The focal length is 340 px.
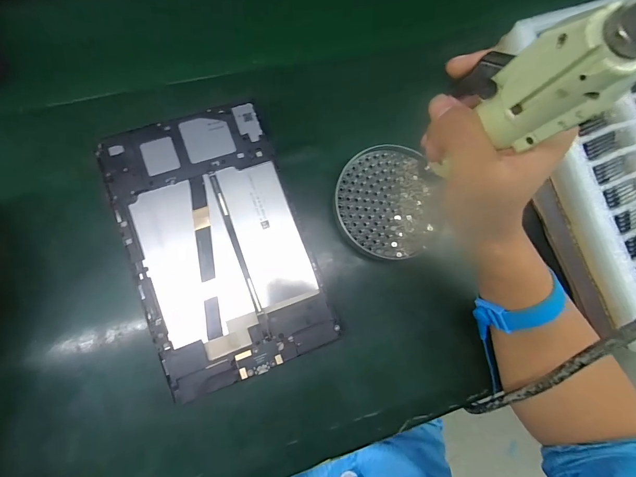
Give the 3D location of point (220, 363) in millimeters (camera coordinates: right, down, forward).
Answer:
(-82, 106, 286)

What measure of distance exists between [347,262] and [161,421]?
216mm

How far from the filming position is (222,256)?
0.302 m

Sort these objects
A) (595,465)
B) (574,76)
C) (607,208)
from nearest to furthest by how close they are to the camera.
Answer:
(574,76) < (595,465) < (607,208)

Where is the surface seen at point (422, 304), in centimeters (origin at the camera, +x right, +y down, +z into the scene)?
(10.6, 6.8, 34.4)

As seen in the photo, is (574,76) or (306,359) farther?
(306,359)

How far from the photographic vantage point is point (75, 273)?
0.311m

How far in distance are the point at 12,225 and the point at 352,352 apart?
334mm

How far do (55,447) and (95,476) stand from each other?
1.59 inches

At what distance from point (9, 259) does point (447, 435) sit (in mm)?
998

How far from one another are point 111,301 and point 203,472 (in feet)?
0.559

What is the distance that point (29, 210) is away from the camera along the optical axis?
0.309m

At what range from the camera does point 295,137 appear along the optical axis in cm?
36.8

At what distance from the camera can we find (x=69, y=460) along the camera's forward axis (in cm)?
28.2

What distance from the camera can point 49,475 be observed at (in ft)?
0.927

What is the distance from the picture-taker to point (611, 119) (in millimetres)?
334

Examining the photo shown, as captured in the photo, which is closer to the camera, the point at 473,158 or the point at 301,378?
the point at 473,158

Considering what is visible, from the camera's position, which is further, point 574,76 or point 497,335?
point 497,335

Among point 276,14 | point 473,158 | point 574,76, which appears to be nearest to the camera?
point 574,76

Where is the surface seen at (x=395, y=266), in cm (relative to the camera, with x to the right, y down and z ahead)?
(7.7, 2.8, 33.8)

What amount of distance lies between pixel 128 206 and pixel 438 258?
291 millimetres

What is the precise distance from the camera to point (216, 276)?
0.299 metres

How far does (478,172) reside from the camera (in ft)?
0.635
